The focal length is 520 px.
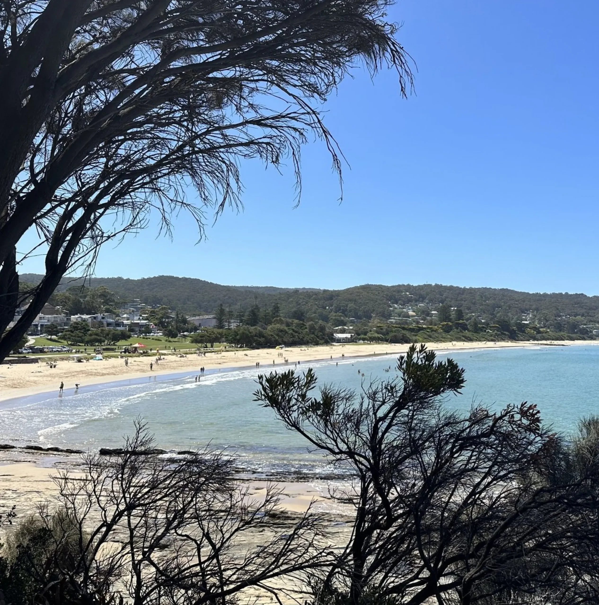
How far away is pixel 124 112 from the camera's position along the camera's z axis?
9.48 ft

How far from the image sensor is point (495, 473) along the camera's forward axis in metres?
3.43

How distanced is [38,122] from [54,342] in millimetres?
69925

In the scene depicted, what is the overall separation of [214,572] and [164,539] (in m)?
5.84

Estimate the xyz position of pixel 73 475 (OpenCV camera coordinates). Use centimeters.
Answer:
(-549, 420, 1273)

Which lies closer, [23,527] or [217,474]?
[217,474]

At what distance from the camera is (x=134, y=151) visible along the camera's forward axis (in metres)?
3.12

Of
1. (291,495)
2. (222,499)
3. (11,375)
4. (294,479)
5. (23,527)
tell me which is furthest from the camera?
(11,375)

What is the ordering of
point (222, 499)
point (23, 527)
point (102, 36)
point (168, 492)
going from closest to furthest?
point (168, 492) < point (102, 36) < point (222, 499) < point (23, 527)

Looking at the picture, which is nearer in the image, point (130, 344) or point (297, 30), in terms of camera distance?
point (297, 30)

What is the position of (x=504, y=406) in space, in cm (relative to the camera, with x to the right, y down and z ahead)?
(1136, 575, 2905)

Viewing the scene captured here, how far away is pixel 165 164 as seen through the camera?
9.96 feet

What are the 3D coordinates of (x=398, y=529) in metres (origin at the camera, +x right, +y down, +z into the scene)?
(0.60, 1.37, 3.16)

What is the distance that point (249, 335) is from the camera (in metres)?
77.6

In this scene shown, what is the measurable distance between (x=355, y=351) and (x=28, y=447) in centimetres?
6212

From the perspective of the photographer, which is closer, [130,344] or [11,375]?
[11,375]

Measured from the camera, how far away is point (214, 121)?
3.29 meters

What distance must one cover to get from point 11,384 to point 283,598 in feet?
115

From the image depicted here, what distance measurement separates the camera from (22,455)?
1670 centimetres

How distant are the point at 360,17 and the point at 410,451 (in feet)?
9.04

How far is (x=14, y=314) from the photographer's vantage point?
269 centimetres

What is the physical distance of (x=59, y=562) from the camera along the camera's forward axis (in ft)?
8.96

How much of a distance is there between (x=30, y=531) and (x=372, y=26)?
659 cm
